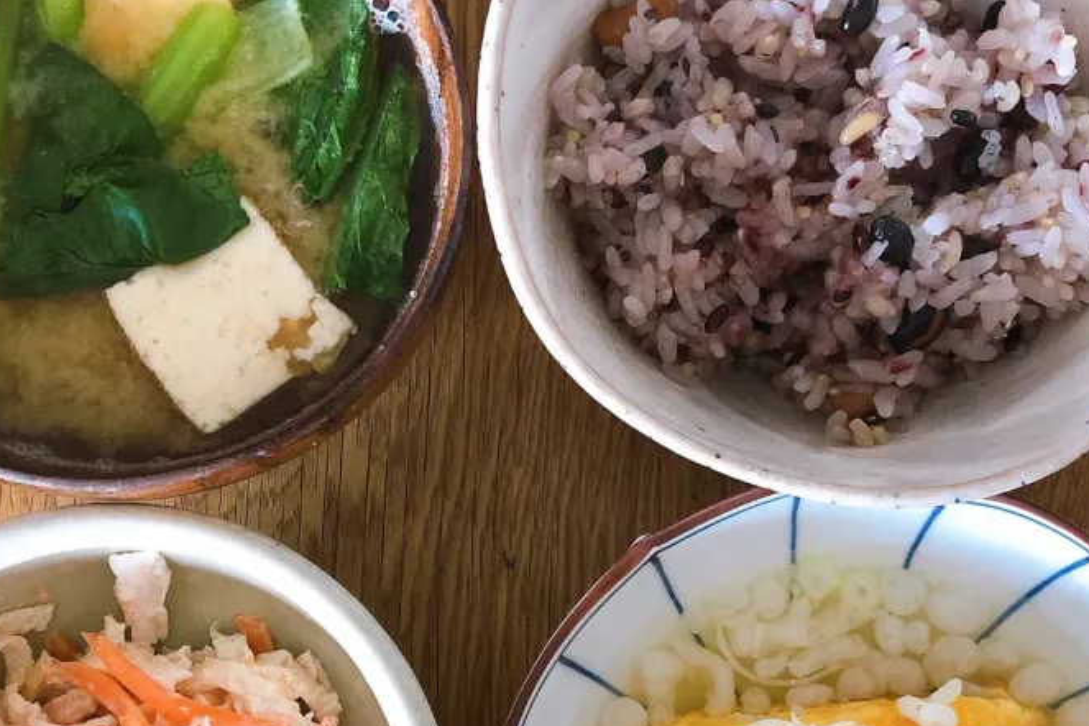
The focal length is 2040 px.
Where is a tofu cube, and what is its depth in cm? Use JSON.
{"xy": [229, 324], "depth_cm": 34.7}
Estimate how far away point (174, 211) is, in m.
0.348
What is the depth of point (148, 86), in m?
0.355
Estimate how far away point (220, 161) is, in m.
0.352
